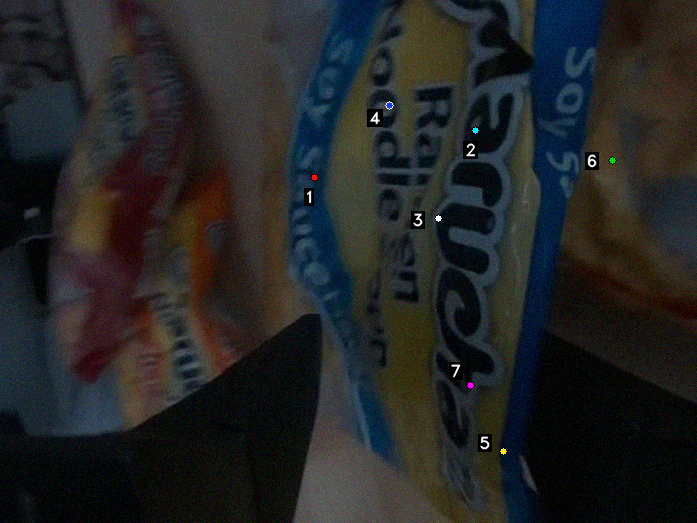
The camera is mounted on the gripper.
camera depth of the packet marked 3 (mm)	80
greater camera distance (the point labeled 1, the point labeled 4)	point labeled 1
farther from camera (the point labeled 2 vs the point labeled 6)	point labeled 6
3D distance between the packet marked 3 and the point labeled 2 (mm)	16
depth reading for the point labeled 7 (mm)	79
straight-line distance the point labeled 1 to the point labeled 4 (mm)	28
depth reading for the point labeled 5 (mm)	76
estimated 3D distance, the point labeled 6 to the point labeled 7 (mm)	54
